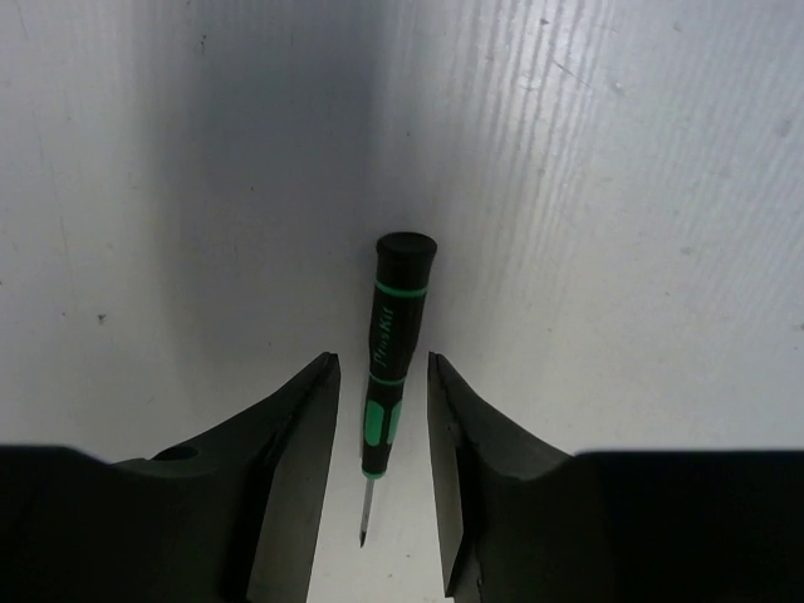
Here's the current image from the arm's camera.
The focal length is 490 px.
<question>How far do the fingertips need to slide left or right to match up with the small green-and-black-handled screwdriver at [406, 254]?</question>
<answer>Right by 0.007 m.</answer>
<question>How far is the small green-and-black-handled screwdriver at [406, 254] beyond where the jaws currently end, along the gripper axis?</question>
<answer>0.018 m.</answer>
